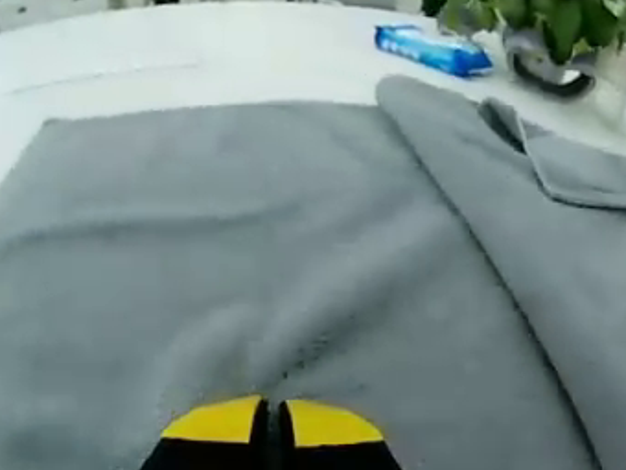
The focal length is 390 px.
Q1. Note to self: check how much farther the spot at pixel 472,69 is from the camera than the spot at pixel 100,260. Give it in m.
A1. 0.337m

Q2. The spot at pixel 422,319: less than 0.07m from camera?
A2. no

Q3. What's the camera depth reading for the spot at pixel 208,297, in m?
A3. 0.144m

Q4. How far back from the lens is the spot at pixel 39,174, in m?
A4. 0.200m

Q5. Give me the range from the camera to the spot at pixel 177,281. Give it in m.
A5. 0.148m

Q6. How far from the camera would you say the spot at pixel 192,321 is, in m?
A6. 0.133m

